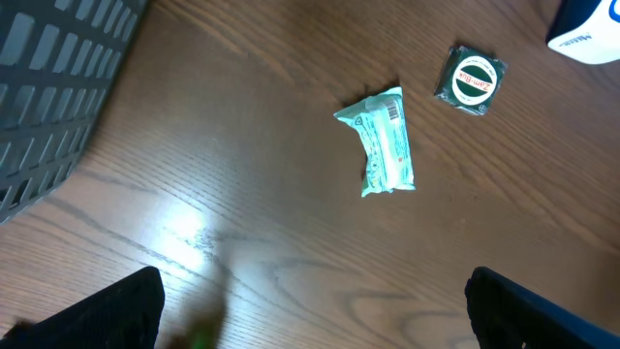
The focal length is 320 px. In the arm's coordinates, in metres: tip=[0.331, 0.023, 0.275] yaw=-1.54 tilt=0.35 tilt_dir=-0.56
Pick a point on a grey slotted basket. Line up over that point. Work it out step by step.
Grey slotted basket: at (65, 37)
Spot straight below the gripper: (263, 163)
Error right in the image ~ -0.131 m
Error up in the image ~ 0.101 m
Image right, in the arm's axes = (cos(yaw), sin(yaw)) = (cos(-1.54), sin(-1.54)) = (0.031, -1.000)
Image up, in the arm's axes = (-sin(yaw), cos(yaw)) = (1.000, 0.031)
Move = error right * image right + error up * image up = -0.131 * (0.031, -1.000) + 0.101 * (1.000, 0.031) = (0.097, 0.134) m
Target = tip + move = (0.331, 0.023) + (0.097, 0.134) = (0.428, 0.157) m
Distance to move = sqrt(0.097**2 + 0.134**2) = 0.165 m
Lined up before the move (within 0.02 m)? 0.165 >= 0.02, so no
